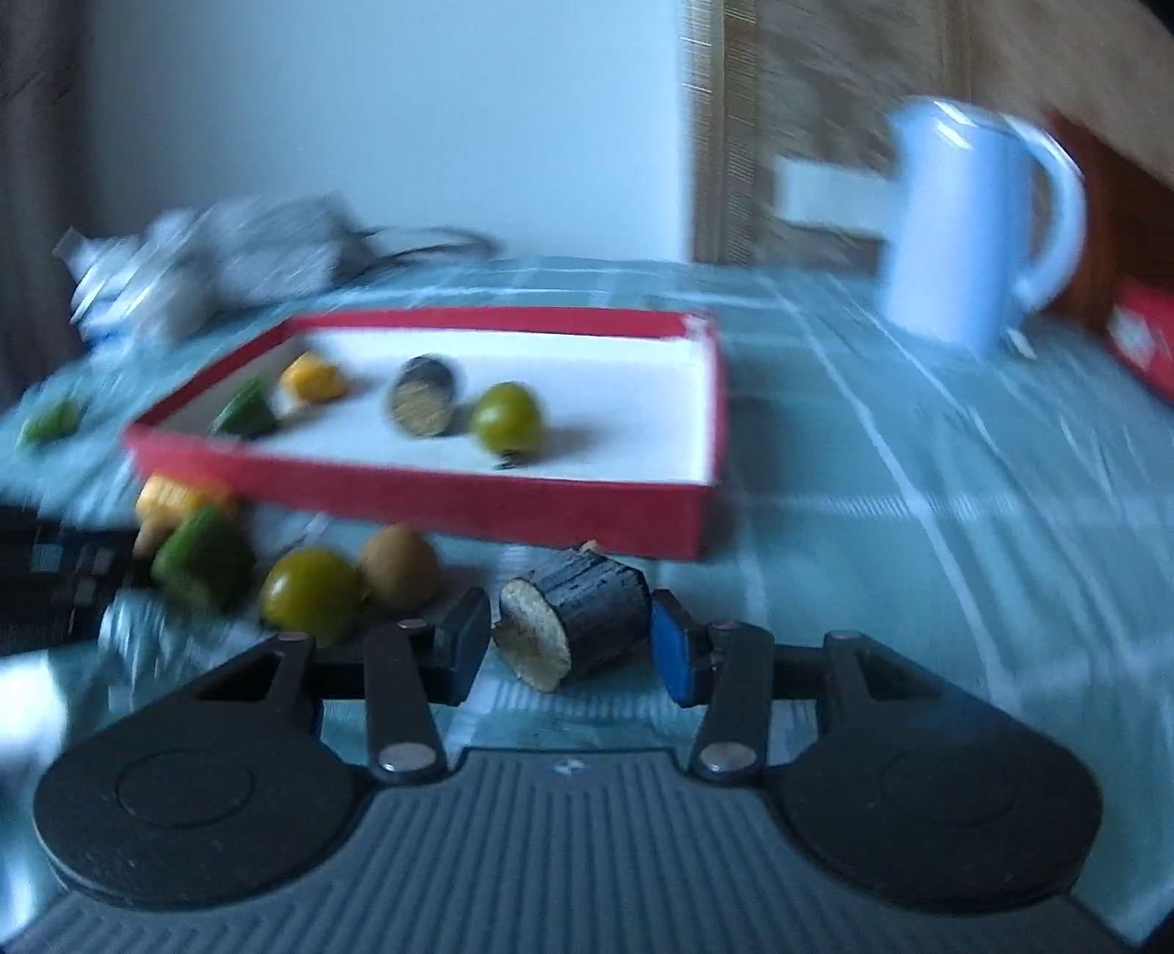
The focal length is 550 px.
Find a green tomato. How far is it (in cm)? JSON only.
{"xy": [507, 415], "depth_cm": 24.3}
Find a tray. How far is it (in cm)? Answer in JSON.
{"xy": [629, 389], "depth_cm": 31.3}
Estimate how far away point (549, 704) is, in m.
0.15
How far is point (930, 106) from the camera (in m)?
0.34
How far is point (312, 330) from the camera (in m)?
0.38
